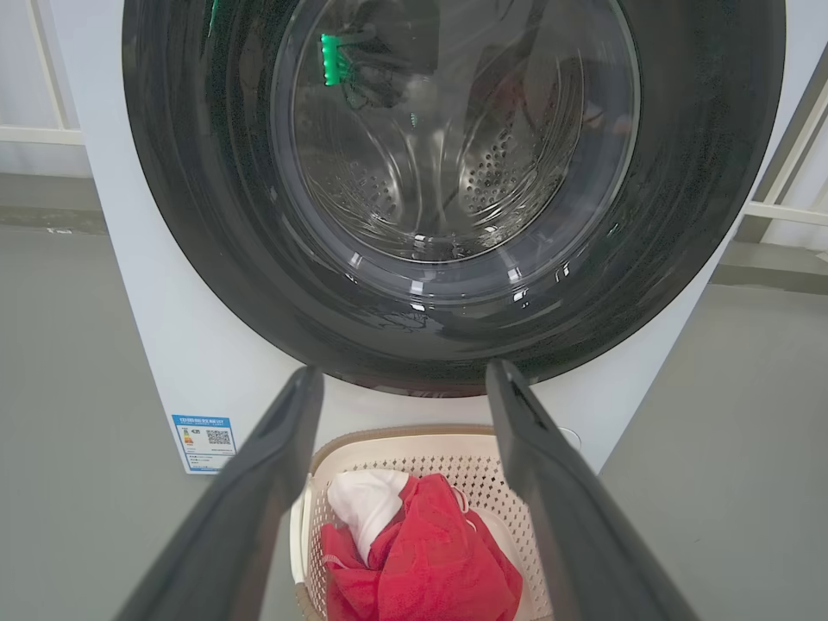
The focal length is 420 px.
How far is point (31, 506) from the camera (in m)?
0.47
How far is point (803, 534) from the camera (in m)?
0.55
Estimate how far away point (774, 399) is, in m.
0.80
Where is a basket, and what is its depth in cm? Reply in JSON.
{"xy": [461, 454], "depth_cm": 51.2}
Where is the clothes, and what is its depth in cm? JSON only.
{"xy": [426, 570], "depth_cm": 35.6}
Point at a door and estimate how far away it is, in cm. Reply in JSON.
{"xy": [452, 328], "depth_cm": 40.7}
